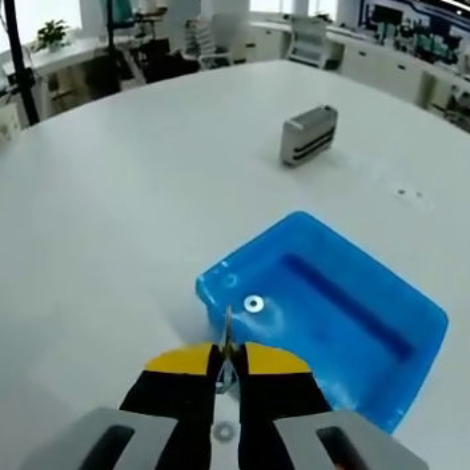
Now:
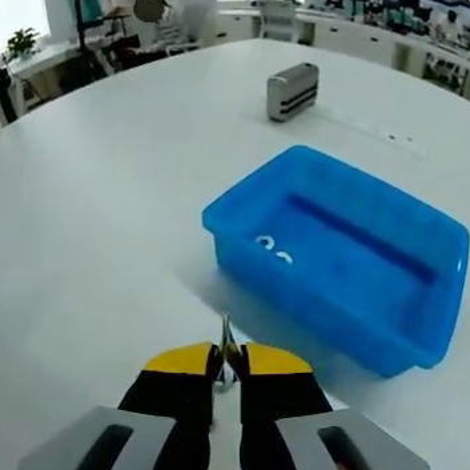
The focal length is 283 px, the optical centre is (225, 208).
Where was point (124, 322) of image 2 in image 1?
[119, 360]
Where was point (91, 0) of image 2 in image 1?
[123, 1]
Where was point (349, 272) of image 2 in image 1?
[329, 340]
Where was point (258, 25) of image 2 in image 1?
[288, 41]
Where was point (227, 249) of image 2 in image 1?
[216, 313]
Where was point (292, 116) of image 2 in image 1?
[305, 161]
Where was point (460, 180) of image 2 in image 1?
[462, 244]
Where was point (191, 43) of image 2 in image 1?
[220, 53]
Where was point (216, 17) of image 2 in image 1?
[247, 28]
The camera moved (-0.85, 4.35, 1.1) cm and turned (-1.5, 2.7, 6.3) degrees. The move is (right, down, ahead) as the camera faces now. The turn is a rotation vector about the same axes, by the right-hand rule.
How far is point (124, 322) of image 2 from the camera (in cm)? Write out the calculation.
Match in image 1: (119, 360)
Lens distortion: too large to triangulate
Estimated depth ≈ 17.6 cm
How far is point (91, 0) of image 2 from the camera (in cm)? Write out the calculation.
Match in image 1: (123, 1)
Lens distortion: too large to triangulate
Estimated depth ≈ 117.4 cm
